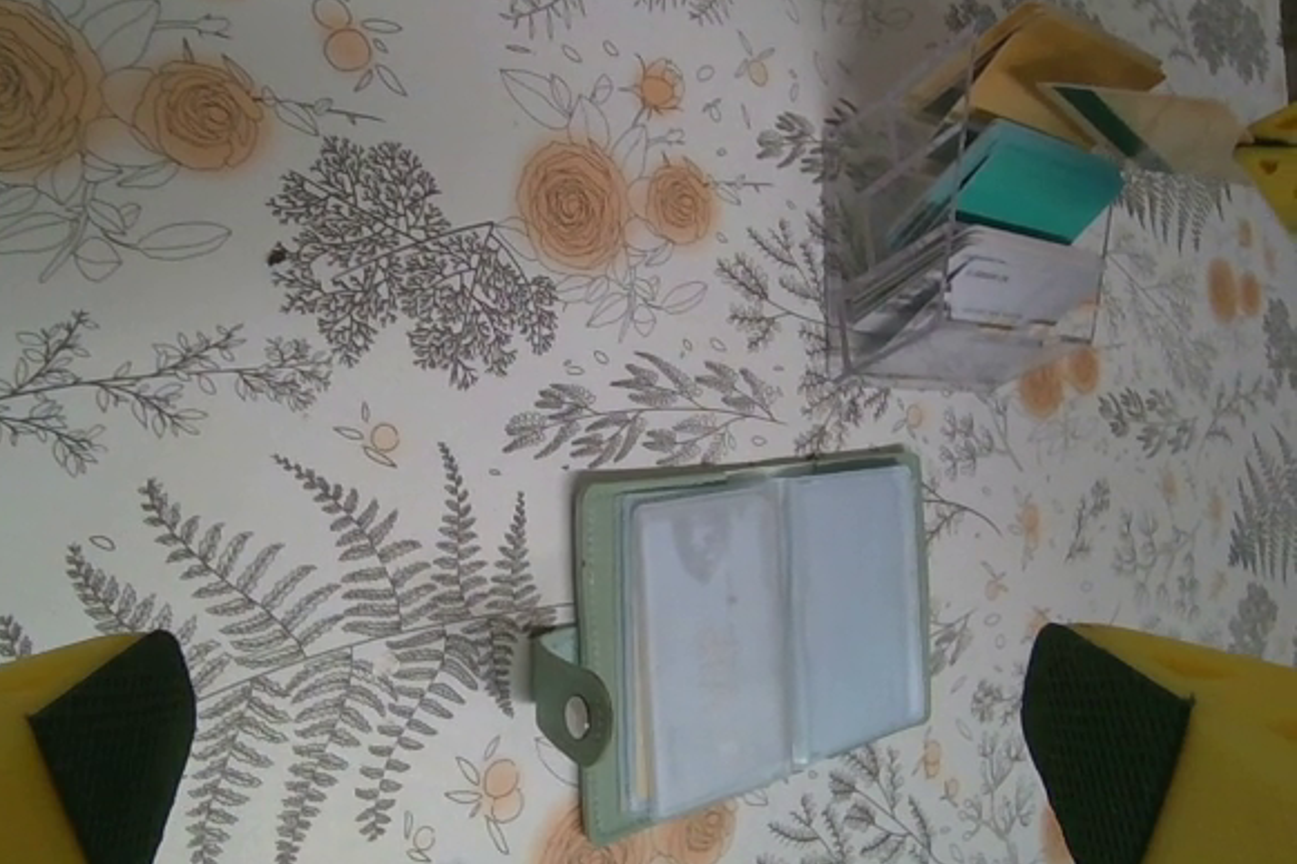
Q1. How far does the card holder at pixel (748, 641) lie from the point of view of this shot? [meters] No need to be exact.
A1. Roughly 0.28 m.

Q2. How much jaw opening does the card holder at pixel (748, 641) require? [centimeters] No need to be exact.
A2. It measures about 10 cm.

